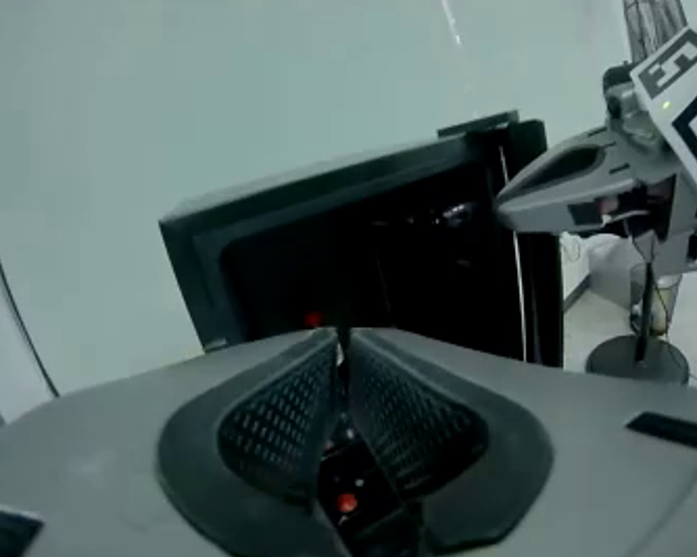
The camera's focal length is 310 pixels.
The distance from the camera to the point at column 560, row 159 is 223 mm.
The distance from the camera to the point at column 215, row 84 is 701 mm.
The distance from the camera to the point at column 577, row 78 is 1481 mm.
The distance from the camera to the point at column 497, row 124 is 305 mm.
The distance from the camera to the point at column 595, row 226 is 191 mm.
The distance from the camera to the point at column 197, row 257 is 228 mm.
